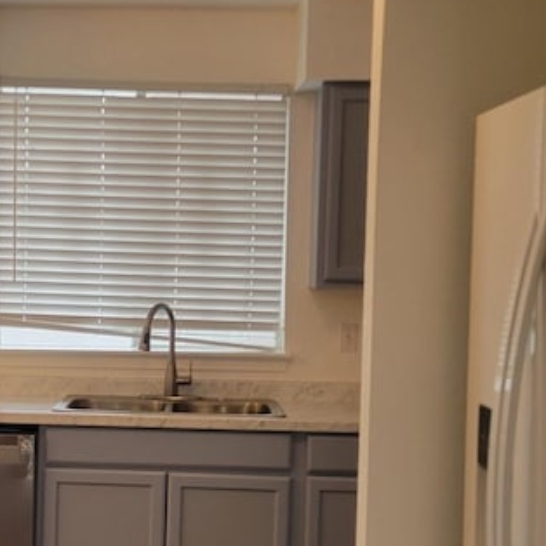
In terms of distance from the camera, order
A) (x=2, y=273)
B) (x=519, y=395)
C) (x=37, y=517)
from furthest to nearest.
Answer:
1. (x=2, y=273)
2. (x=37, y=517)
3. (x=519, y=395)

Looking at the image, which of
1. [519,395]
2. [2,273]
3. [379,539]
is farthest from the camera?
[2,273]

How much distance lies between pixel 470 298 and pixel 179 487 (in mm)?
1673

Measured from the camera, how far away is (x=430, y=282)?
218 centimetres

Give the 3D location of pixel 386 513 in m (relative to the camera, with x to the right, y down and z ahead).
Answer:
(0.24, 0.51, 2.14)

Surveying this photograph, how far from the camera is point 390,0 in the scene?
2165 mm

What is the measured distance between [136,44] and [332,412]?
1.67 metres

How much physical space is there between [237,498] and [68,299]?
3.79 ft

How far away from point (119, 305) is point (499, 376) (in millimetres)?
2564

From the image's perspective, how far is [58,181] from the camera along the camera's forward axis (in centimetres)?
410

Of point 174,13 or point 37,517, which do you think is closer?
point 37,517

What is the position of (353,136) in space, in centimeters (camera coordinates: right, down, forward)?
(30, -50, 390)

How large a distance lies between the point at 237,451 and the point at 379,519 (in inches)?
56.0

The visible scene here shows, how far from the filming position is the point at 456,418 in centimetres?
217

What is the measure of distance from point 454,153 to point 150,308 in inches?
85.2

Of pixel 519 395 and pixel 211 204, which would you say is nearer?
pixel 519 395

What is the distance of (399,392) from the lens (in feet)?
7.07

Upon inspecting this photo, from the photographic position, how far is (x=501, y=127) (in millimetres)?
1962

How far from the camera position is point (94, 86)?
4.10 metres

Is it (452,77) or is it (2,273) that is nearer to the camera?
(452,77)

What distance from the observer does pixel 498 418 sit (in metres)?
1.74

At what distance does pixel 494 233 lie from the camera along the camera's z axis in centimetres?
197

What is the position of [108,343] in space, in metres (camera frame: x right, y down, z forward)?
(-0.68, 0.29, 4.12)
